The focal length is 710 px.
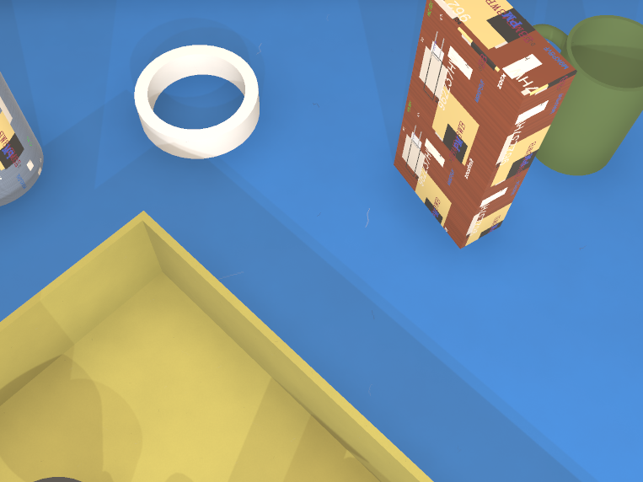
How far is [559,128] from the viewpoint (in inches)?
20.52

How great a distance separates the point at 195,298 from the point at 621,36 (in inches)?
14.05

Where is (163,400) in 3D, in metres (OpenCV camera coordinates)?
(-0.102, 0.103, 0.458)

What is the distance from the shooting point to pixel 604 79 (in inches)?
21.59

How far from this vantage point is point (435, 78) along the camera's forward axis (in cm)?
44.1

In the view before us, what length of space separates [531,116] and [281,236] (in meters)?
0.204

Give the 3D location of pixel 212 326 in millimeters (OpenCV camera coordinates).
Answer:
(-74, 58, 484)

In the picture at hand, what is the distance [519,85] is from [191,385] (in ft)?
0.899

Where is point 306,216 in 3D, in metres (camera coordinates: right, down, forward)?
(-0.011, -0.018, 0.531)

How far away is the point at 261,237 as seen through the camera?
521mm

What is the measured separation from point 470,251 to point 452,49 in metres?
0.166

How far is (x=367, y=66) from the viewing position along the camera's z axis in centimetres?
60.3

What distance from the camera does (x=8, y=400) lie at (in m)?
0.456

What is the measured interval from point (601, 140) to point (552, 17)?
7.00 inches

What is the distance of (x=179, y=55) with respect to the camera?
1.877ft

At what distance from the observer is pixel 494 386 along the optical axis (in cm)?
47.2

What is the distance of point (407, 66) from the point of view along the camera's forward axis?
0.605 meters

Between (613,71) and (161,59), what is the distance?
0.352m
